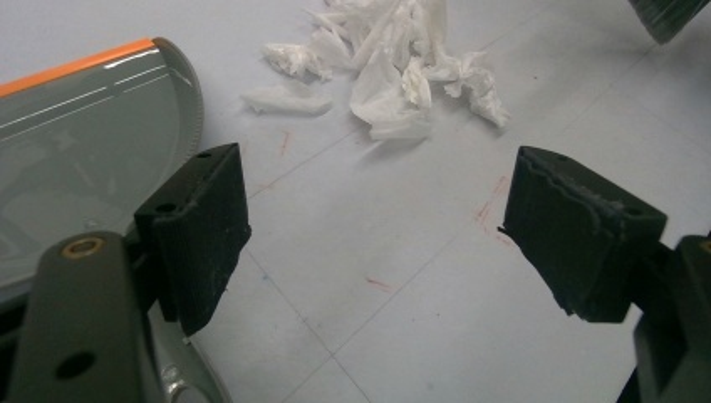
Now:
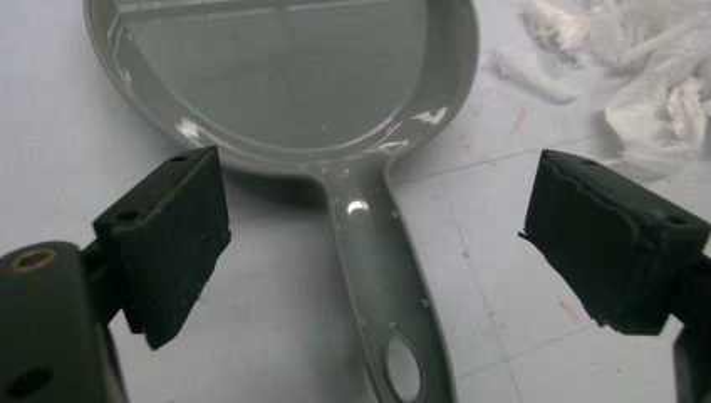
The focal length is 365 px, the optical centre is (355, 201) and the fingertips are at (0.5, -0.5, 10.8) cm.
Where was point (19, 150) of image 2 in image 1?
out of view
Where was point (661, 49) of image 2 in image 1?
[373, 46]
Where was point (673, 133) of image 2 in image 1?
[411, 103]
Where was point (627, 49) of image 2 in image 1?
[355, 54]
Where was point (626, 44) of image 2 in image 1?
[351, 51]
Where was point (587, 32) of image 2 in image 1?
[309, 54]
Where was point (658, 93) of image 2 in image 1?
[396, 78]
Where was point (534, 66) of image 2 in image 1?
[282, 94]
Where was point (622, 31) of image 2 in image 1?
[346, 42]
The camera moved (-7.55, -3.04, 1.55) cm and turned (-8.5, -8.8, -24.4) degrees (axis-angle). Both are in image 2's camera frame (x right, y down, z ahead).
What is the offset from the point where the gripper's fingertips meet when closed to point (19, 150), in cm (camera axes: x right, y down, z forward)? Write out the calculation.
Same point in image 1: out of view, so can't triangulate
Depth by eye ≈ 15.4 cm
Right of the camera = (x − centre x) × depth ÷ focal length = (19 − 355) × 15.4 ÷ 365 = -14.2 cm
Down from the camera = (y − centre y) × depth ÷ focal length = (150 − 201) × 15.4 ÷ 365 = -2.2 cm
From the fingertips = (right, down, depth) − fingertips = (-14.2, -2.2, 15.4) − (0.5, -0.5, 10.8) = (-14.7, -1.7, 4.6) cm
If I closed now, would that point be between the fingertips? no
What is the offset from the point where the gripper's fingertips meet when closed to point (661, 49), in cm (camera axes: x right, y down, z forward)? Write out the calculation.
Same point in image 1: (373, 46)
Lens distortion: small
Corrected for the turn = (373, 46) rotated by (8.5, 8.8, 24.4) degrees = (515, 9)
Disparity in x = 515 − 661 = -146 px
Pixels from centre = 515 − 355 = 160 px
Depth = (focal length × move right − pixels from centre × move ahead) ÷ disparity = (365 × (-7.55) − 160 × 1.55) ÷ (-146) = (-2755.75 − 248) ÷ (-146) = -3003.75 ÷ (-146) = 20.6 cm
Right of the camera ≈ 17.4 cm
Down from the camera ≈ -8.7 cm
From the fingertips = (right, down, depth) − fingertips = (17.4, -8.7, 20.6) − (0.5, -0.5, 10.8) = (16.9, -8.2, 9.8) cm
If I closed now, would that point be between the fingertips? no
